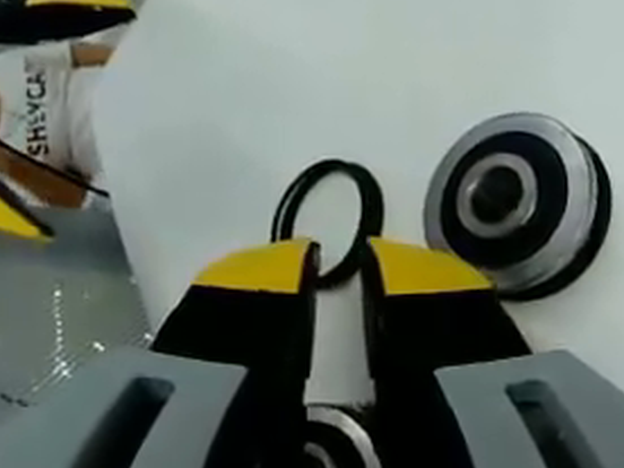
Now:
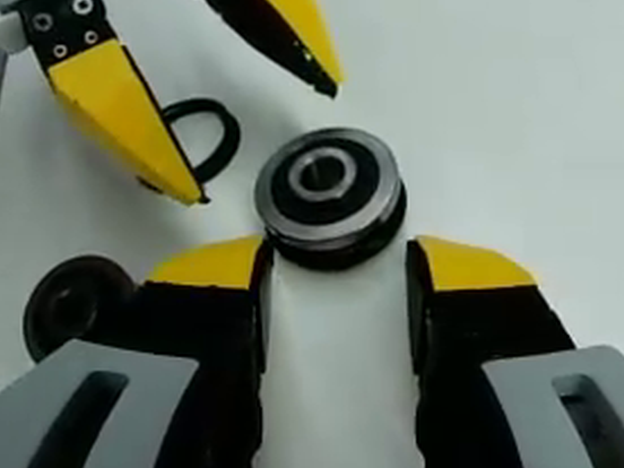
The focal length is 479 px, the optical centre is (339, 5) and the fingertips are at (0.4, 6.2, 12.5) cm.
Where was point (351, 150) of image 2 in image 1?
[515, 147]
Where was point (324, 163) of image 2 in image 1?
[491, 182]
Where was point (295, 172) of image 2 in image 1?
[463, 208]
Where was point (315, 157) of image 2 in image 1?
[477, 177]
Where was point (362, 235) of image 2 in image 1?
[578, 249]
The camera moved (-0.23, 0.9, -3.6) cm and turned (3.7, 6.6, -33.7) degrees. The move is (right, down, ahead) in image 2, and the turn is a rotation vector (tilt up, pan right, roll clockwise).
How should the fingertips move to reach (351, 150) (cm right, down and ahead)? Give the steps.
In image 1: (515, 147)
Lens distortion: too large to triangulate
Depth by eye ≈ 13.7 cm
Right of the camera ≈ 0.3 cm
Down from the camera ≈ 4.3 cm
From the fingertips = (right, down, depth) − fingertips = (0.3, 4.3, 13.7) − (0.4, 6.2, 12.5) = (-0.1, -1.9, 1.2) cm
Between the fingers? no
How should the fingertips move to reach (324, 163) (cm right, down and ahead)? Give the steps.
In image 1: (491, 182)
Lens distortion: too large to triangulate
Depth by eye ≈ 13.4 cm
Right of the camera ≈ -0.4 cm
Down from the camera ≈ 4.6 cm
From the fingertips = (right, down, depth) − fingertips = (-0.4, 4.6, 13.4) − (0.4, 6.2, 12.5) = (-0.8, -1.6, 0.9) cm
Between the fingers? maybe
